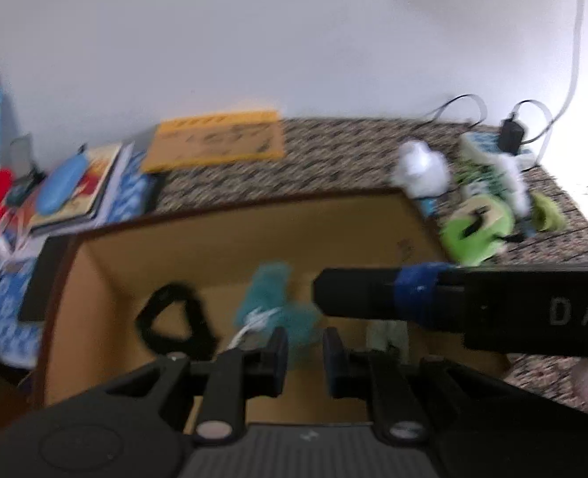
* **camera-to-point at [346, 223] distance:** 0.32 m.
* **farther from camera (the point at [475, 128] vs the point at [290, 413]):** The point at [475, 128].
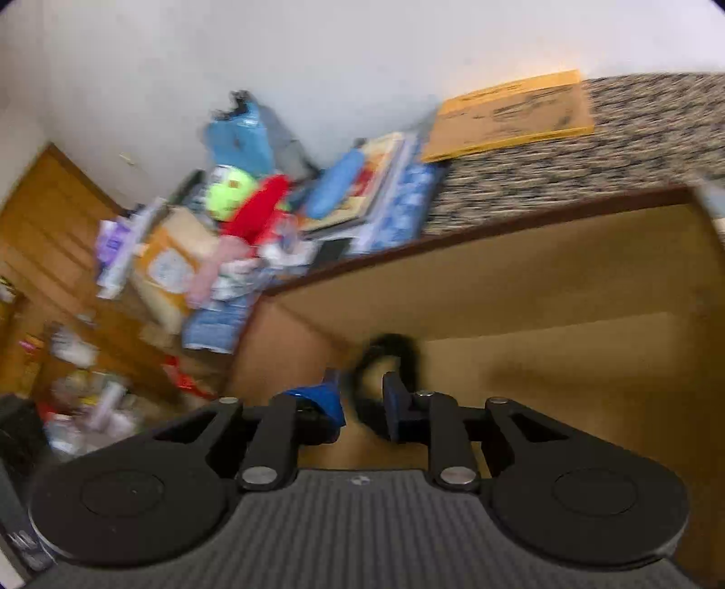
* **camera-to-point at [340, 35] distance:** 0.48 m.
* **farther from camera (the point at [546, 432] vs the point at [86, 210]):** The point at [86, 210].
